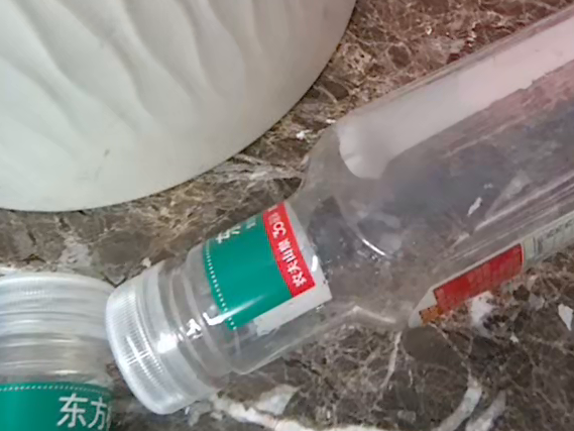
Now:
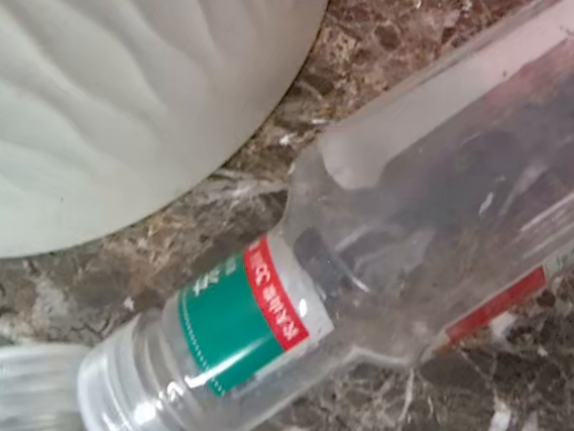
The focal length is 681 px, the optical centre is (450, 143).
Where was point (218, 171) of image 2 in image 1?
[237, 155]
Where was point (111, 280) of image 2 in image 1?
[133, 240]
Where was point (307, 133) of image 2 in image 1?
[320, 130]
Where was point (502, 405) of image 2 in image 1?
[475, 382]
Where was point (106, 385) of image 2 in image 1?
[133, 315]
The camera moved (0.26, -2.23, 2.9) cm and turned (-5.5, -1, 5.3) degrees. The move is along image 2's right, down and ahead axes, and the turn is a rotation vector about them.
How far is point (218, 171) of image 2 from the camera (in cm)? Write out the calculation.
In image 1: (237, 155)
Lens distortion: small
Corrected for the turn = (237, 155) rotated by (5.5, 1, -5.3) degrees = (249, 109)
Shift in y = 109 - 171 = -62 px
Pixels from centre = 109 - 143 = -34 px
Depth = (focal length · move down - pixels from centre · move ahead) / shift = (681 · (-2.23) - (-34) · 2.9) / (-62) = (-1518.63 - (-98.6)) / (-62) = -1420.03 / (-62) = 22.9 cm
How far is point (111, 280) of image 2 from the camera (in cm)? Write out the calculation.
In image 1: (133, 240)
Lens distortion: small, but non-square pixels can throw off triangulation
Depth by eye ≈ 22.4 cm
